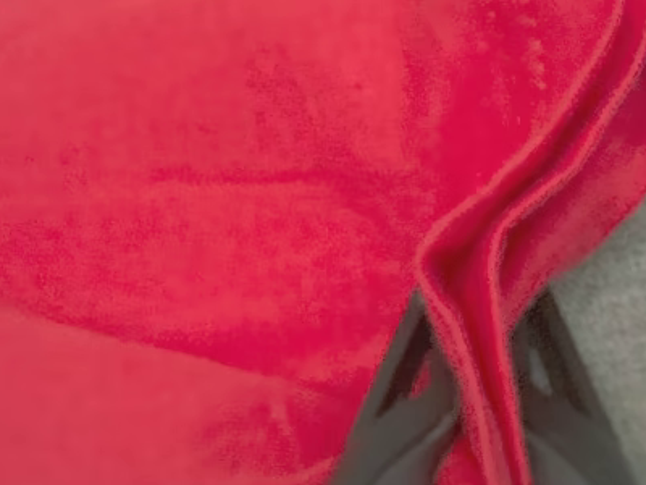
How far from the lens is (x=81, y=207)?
0.384 feet

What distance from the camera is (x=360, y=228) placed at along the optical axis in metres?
0.101

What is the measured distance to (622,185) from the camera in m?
0.091

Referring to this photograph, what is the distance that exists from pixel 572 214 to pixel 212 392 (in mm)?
49

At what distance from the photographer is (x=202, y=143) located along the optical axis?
0.111 metres

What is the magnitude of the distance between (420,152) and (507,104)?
0.040 feet

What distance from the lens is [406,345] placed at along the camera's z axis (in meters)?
0.086

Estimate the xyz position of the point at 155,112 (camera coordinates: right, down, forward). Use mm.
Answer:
(-22, -18, 114)

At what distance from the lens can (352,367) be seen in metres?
0.098

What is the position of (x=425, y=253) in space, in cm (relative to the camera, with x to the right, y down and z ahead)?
(1.1, 0.1, 8.4)

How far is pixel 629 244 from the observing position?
93 millimetres

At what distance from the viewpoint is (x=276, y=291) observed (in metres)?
0.103

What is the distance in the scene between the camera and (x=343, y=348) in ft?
0.323

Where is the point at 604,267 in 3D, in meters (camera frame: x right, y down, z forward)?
(0.034, 0.003, 0.093)

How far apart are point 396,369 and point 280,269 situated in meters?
0.025

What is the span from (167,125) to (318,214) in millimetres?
26
